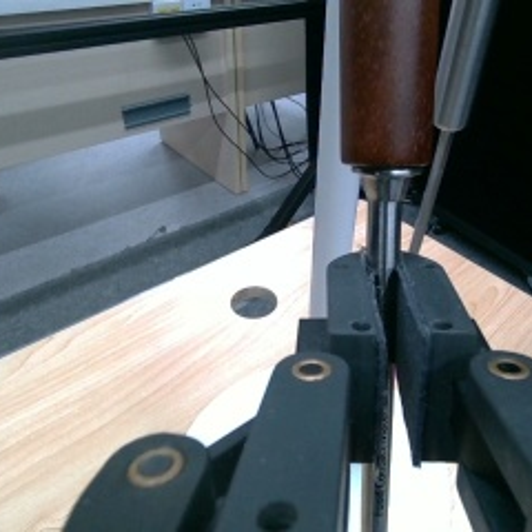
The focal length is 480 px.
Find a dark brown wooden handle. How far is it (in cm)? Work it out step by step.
Location: (386, 27)
Endpoints: (342, 84), (433, 84)
Size in the image = 433 − 342 = 91 px
Physical size ≈ 1.8 cm
Distance from the camera = focal length × physical size ÷ size in the image = 480 × 1.8 ÷ 91 = 9.5 cm
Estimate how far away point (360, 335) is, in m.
0.078
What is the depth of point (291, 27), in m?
1.531
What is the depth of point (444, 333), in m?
0.078
